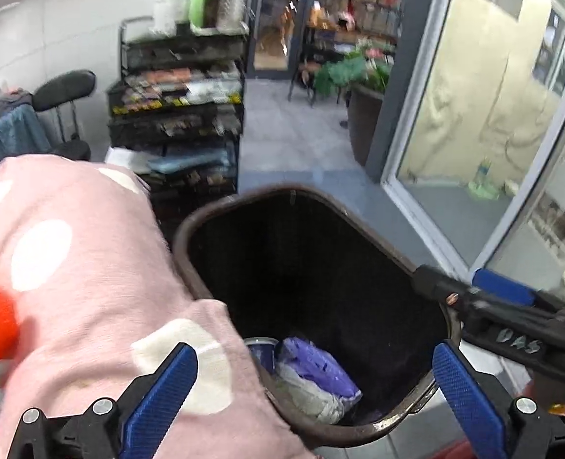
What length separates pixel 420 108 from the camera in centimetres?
135.9

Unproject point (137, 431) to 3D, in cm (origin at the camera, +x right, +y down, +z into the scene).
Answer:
(-4.2, 5.3, 6.1)

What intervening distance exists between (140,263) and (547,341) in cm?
27.5

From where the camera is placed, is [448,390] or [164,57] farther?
[164,57]

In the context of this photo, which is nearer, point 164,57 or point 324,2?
point 164,57

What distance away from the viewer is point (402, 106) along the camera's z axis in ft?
4.535

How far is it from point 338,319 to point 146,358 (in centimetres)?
34.4

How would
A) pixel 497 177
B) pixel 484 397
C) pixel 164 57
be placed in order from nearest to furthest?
pixel 484 397 → pixel 164 57 → pixel 497 177

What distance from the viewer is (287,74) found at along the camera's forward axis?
3980 mm

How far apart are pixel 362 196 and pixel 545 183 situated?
1.013m

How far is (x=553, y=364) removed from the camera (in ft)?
0.259

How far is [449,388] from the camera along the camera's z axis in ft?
0.272

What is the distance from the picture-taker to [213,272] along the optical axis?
386mm

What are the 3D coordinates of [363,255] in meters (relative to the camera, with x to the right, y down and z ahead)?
(0.098, 0.031, 0.356)

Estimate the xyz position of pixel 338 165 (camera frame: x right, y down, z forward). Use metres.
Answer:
(0.397, -0.470, 2.113)

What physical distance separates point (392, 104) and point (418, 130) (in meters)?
0.205

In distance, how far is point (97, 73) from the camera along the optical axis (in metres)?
0.961

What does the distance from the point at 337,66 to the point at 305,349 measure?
1932mm

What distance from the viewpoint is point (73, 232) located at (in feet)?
0.709

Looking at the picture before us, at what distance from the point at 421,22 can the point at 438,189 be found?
1.008 metres

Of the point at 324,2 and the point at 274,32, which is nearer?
the point at 324,2

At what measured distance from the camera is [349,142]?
97.26 inches

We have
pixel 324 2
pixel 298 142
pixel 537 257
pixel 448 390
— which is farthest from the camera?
pixel 324 2
